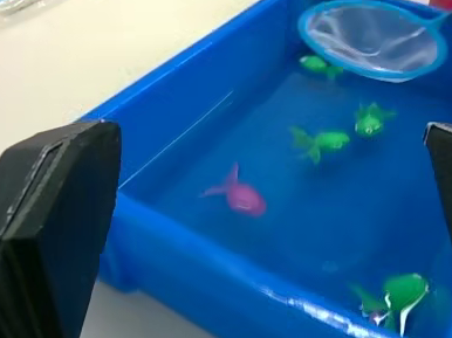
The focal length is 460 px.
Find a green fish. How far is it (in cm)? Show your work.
Pixel: (328, 142)
Endpoints: (294, 144), (341, 149)
Size in the image = √((341 - 294)² + (149 - 144)²) = 47 px
Real size ≈ 3.3 cm
Depth = focal length × real size / size in the image = 460 × 3.3 / 47 = 32.3 cm
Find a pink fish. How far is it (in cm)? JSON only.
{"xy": [242, 198], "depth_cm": 27.6}
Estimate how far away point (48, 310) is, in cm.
6.4
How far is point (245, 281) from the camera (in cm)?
17.2
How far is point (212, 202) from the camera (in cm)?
27.5
